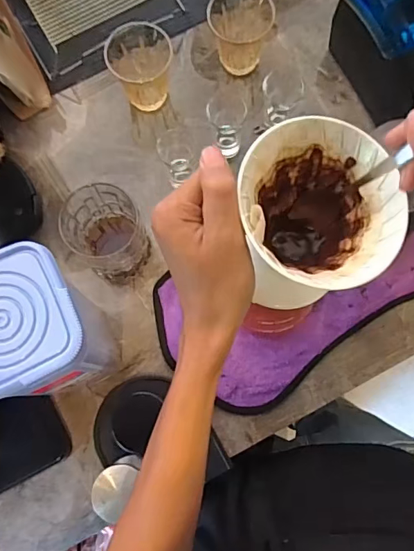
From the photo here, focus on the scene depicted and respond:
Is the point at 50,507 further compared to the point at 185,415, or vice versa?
the point at 50,507

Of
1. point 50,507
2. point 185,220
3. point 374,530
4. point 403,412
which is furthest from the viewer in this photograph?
point 403,412

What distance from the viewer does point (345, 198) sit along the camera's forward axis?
338 millimetres

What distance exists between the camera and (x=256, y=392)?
50.5 cm

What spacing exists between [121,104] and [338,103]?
0.275 meters

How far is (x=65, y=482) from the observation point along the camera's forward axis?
0.489 meters

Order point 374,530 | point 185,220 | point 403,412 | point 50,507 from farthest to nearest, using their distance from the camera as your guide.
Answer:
point 403,412
point 50,507
point 374,530
point 185,220

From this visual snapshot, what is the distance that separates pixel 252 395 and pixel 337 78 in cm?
41.3

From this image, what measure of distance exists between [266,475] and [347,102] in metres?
0.468

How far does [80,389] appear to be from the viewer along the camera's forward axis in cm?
51.5

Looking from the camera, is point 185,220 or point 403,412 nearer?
point 185,220

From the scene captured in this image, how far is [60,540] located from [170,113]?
53.6cm

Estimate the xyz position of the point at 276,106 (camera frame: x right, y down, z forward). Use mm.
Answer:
(81, -193, 557)

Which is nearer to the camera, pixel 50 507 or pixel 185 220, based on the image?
pixel 185 220

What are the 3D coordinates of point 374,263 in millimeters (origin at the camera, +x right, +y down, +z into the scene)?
(110, -7, 300)

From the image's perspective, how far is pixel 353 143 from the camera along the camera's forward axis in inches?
12.60

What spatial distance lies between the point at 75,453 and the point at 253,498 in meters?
0.203

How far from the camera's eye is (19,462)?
49.4 centimetres

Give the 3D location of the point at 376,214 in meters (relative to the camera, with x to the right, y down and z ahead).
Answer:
(0.117, -0.041, 0.322)

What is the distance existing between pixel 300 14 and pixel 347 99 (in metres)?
0.130

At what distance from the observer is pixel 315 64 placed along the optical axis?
0.621m

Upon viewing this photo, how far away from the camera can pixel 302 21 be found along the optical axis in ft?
2.076

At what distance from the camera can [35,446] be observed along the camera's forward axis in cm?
49.7
